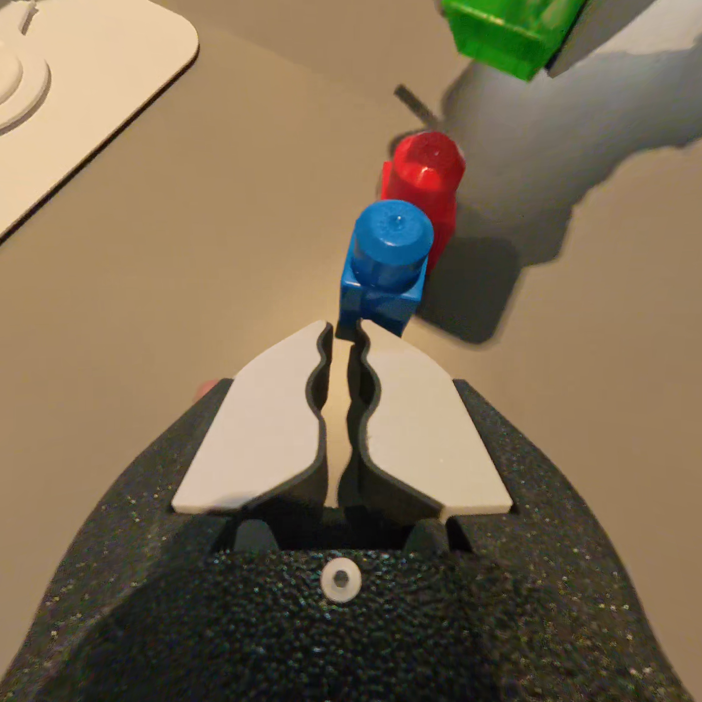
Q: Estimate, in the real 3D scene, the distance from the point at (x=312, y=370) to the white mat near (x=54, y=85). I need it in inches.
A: 9.5 inches.
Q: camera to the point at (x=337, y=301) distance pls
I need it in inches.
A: 6.5 inches.
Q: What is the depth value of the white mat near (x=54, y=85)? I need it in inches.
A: 7.5 inches.
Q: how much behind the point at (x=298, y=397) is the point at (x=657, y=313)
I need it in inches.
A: 3.2 inches.
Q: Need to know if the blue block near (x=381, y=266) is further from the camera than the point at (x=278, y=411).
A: Yes.
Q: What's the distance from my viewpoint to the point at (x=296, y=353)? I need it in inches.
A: 4.4 inches.
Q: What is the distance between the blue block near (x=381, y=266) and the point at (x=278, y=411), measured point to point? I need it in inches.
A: 2.3 inches.
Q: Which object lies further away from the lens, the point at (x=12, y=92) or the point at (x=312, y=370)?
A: The point at (x=12, y=92).
